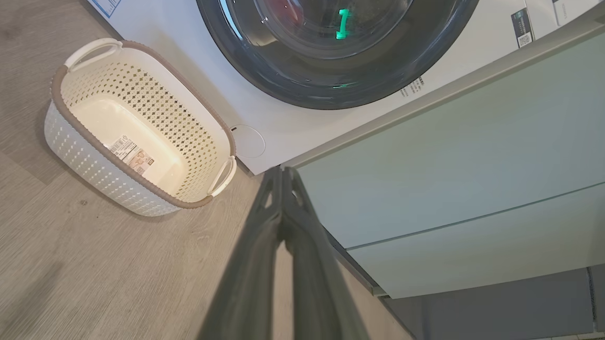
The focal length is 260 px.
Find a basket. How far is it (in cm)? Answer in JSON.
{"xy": [136, 133], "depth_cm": 56.3}
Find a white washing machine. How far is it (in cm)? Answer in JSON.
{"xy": [310, 44], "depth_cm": 53.1}
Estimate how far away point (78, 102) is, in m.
0.484
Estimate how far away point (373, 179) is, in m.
0.716
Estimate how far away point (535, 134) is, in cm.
54.9
